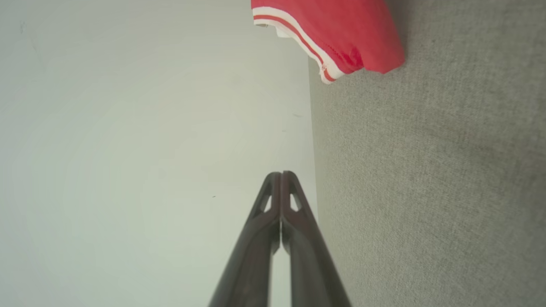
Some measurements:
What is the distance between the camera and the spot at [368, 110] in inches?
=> 7.3 in
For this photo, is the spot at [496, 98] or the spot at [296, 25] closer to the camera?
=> the spot at [496, 98]
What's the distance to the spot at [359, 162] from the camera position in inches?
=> 8.5 in
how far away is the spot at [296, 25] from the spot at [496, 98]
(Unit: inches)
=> 4.6 in
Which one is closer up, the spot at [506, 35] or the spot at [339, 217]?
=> the spot at [506, 35]
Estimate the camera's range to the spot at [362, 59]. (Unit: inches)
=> 5.1 in
